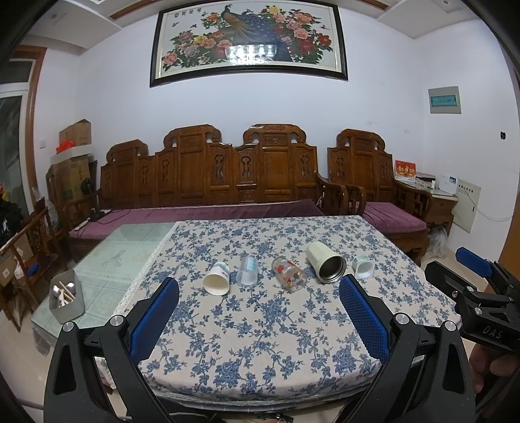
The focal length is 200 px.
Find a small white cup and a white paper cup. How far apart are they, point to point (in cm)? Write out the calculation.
Small white cup: pixel (363, 266), depth ≈ 53.5 cm
White paper cup: pixel (215, 282), depth ≈ 49.7 cm
Gap across the image ≈ 43.0 cm
Depth gap = 53.5 - 49.7 = 3.8 cm
Total distance = √(gap across the image² + depth gap²) = √(43.0² + 3.8²) = 43.2 cm
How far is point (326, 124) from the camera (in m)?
1.531
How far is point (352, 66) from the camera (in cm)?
131.3
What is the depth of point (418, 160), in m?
1.562
